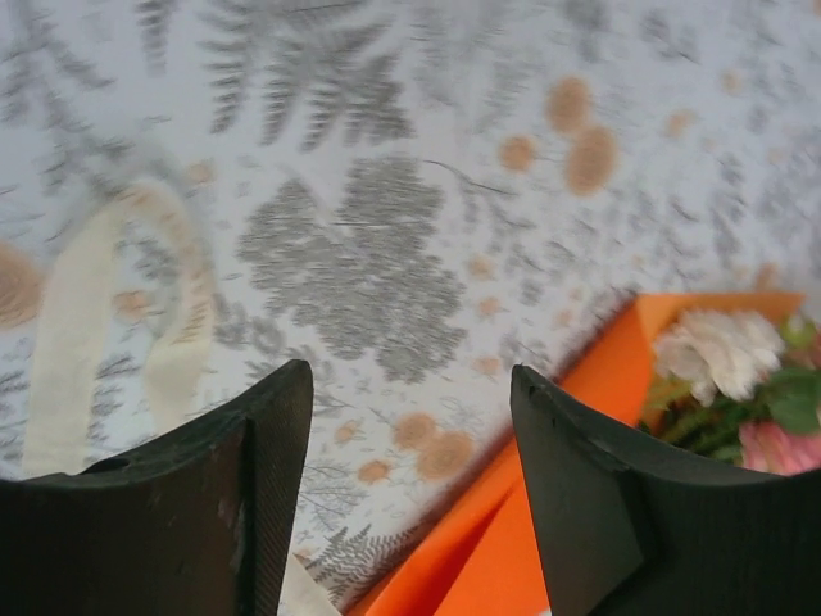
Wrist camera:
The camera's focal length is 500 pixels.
To centre the flowers at column 731, row 366 by trimming the frame, which side should I trim, right or left?
Answer: left
To spot the flowers at column 731, row 366 near the beginning of an edge-to-edge sweep of the photo, should the sweep begin at the left or right edge?
Answer: right
